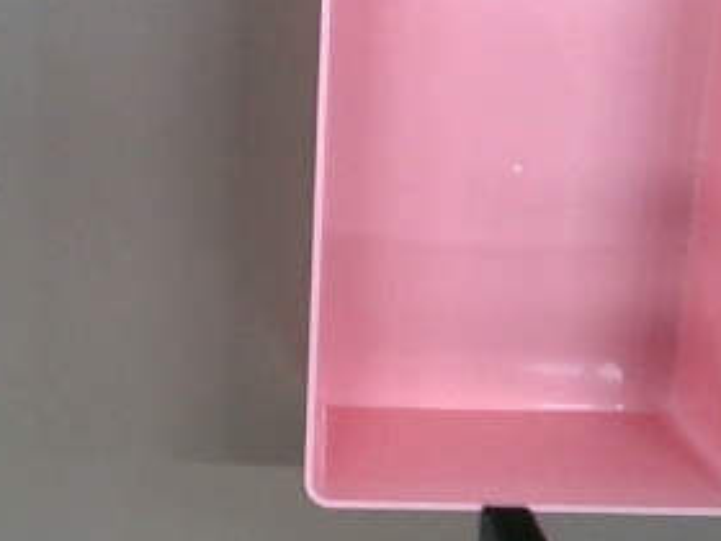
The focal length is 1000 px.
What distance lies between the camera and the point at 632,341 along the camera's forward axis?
63.2 cm

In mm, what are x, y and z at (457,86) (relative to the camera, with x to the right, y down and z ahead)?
(55, -106, 573)

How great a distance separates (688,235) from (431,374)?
17.4 centimetres

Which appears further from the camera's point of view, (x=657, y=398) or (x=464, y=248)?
(x=657, y=398)

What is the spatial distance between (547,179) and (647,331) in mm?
116

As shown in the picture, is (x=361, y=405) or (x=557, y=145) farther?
(x=361, y=405)

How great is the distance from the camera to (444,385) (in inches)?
24.79

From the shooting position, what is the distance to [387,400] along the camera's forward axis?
630 millimetres

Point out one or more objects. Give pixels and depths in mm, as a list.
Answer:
- pink bin (565, 186): 598 mm

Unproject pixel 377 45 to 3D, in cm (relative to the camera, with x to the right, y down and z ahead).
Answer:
(0.9, -12.9, 56.2)

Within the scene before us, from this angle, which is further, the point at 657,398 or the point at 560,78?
the point at 657,398

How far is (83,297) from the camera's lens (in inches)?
23.31

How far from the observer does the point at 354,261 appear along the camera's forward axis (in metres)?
0.60

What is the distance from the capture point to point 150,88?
558 mm

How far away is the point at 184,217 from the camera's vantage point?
58.3 cm

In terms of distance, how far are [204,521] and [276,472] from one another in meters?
0.06

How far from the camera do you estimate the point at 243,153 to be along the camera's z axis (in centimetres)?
57.5

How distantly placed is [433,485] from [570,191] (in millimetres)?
187
